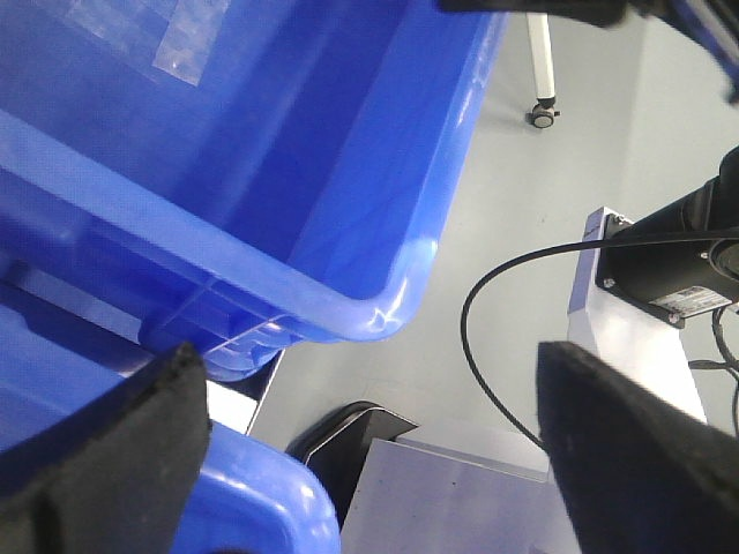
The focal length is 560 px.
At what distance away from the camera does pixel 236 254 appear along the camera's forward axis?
180mm

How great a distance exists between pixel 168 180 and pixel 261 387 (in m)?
0.14

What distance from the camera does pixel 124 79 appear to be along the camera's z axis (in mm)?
352

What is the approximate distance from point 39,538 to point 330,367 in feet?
3.81

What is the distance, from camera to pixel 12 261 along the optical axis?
28.7cm

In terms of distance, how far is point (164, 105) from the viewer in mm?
360

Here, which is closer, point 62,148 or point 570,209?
point 62,148

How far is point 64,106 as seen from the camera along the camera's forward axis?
32.9cm

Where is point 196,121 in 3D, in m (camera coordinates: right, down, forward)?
(-0.112, -0.084, 0.367)

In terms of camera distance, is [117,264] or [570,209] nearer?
[117,264]

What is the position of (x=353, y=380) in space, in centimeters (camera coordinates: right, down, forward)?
(-3.5, 27.6, 121.2)

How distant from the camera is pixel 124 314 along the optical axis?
0.30 meters

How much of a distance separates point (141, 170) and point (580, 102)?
176.9cm

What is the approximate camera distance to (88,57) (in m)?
0.34

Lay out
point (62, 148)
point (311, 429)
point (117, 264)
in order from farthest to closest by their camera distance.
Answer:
point (311, 429)
point (117, 264)
point (62, 148)

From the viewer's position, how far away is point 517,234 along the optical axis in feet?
5.07

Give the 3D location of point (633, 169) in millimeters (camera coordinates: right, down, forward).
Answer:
(841, -263, 1824)

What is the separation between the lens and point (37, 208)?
0.562ft

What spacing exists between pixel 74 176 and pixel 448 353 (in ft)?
4.01

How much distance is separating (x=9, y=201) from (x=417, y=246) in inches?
5.28

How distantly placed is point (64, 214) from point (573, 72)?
1964 millimetres

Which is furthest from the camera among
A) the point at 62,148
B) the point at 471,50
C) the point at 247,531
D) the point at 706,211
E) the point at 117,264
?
the point at 706,211

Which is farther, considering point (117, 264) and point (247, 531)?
point (117, 264)
